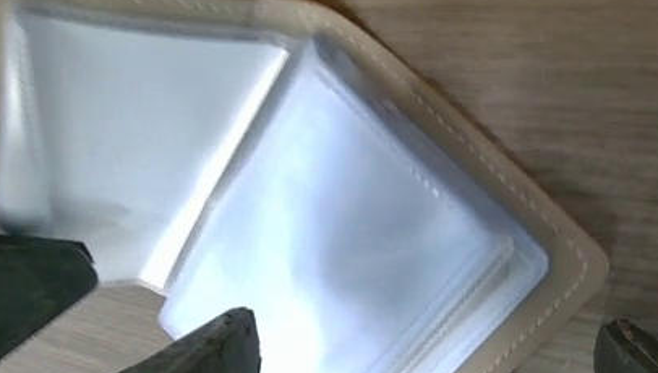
<question>which of point x=195, y=278 and point x=462, y=166 does the camera see from farther away</question>
<answer>Point x=195, y=278, by depth.</answer>
<question>Checking: how far is point x=295, y=130 from my camera right now in centimeters?</question>
<answer>Close to 16.0 cm.</answer>
<question>Now find how far point x=602, y=154 is from point x=295, y=130. (in centimeters)</question>
<answer>I'd say 6.7 cm.</answer>
<question>Give the 3D distance separating point x=15, y=166 and point x=462, y=166. (in centimeters)</question>
<answer>Roughly 9.1 cm.</answer>
<question>Give me the direct distance from point x=195, y=278 to point x=376, y=138. (in centimeters)</question>
<answer>Estimated: 6.5 cm.</answer>
